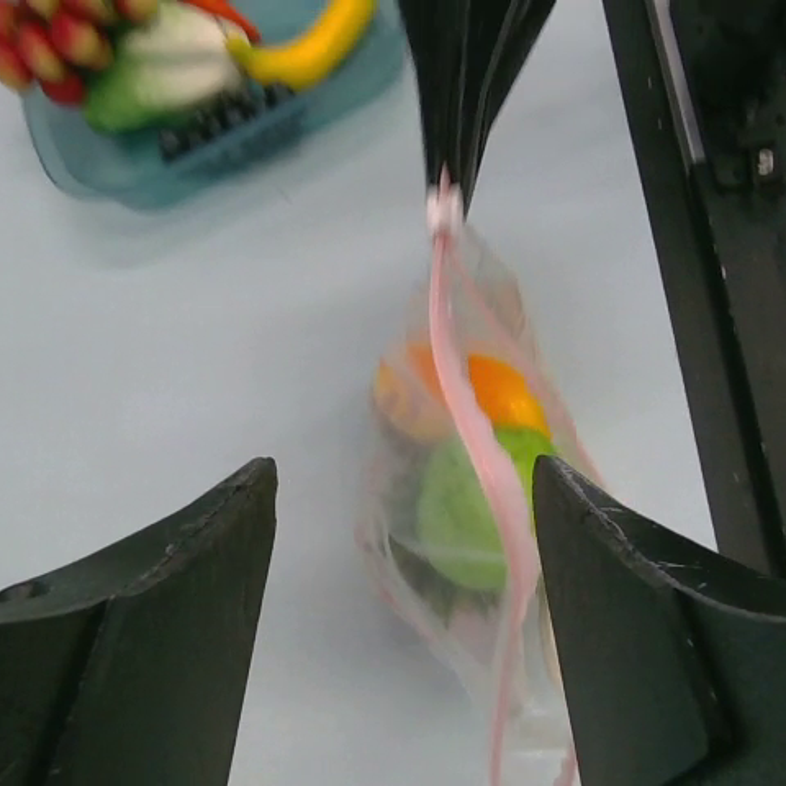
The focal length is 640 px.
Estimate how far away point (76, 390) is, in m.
0.564
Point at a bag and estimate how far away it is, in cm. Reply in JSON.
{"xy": [469, 410], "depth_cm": 19.0}
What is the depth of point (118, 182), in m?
0.587
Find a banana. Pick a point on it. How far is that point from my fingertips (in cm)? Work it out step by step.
Where the fingertips would meet: at (403, 474), depth ≈ 14.9 cm
Banana: at (298, 64), depth ≈ 55.8 cm
Forward = object depth − fingertip depth = 55.8 − 14.9 = 40.9 cm
Right of the fingertips ≈ -9.7 cm
Down from the fingertips ≈ -31.1 cm
Straight-line distance = √(forward² + right² + down²) = √(40.9² + (-9.7)² + (-31.1)²) = 52.3 cm
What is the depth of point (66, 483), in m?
0.540
